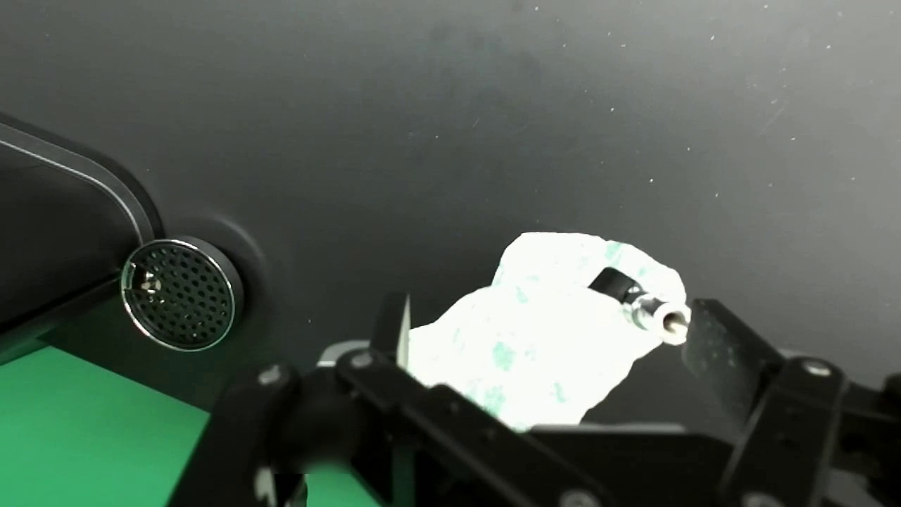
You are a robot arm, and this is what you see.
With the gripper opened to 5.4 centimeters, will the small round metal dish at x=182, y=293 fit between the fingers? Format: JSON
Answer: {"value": false}
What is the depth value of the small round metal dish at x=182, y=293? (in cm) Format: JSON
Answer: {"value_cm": 39.4}
